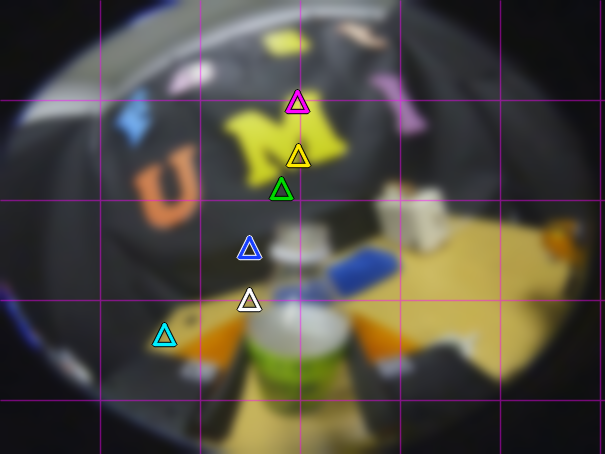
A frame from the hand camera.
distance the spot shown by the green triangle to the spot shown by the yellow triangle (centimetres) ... 12
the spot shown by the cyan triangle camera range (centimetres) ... 40
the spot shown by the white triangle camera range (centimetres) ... 52
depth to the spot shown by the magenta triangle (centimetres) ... 52
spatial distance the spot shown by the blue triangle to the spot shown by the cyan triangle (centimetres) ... 41
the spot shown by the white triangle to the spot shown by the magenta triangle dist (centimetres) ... 70
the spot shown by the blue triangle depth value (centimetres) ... 58
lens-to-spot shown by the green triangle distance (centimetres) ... 56
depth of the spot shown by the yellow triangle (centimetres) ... 55
